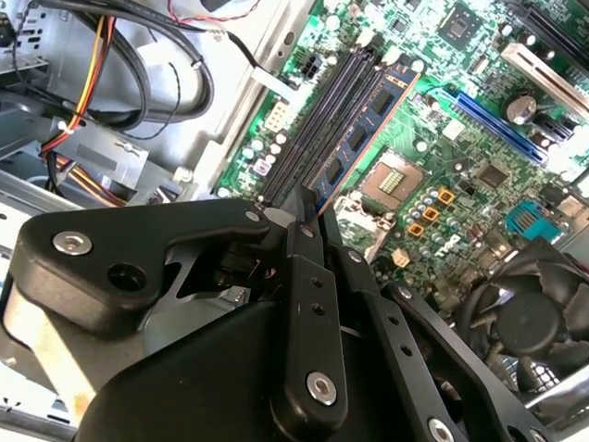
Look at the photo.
Judging by eye, the spot at pixel [267, 111] is 10.6 inches from the camera.
The spot at pixel [455, 163] is at a depth of 11.3 inches.
From the viewpoint of this photo, the spot at pixel [172, 74] is 10.6 inches away.
For the spot at pixel [476, 266] versus the spot at pixel [491, 115], closer to the camera is the spot at pixel [491, 115].
